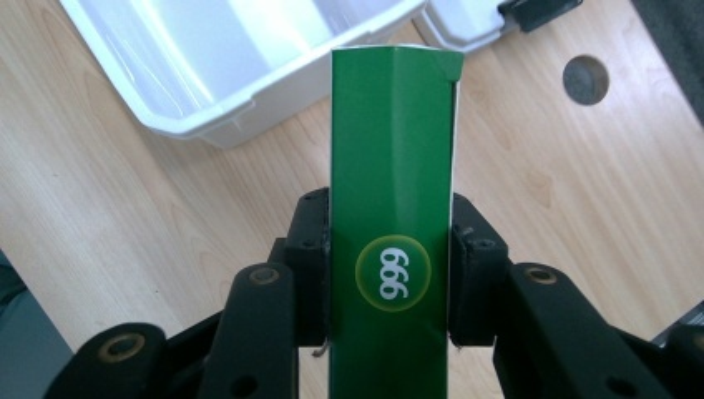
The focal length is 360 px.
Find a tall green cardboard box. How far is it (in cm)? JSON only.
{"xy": [394, 82], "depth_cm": 7.9}
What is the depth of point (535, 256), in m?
0.337
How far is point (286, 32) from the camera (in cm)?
30.8
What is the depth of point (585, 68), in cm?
34.6
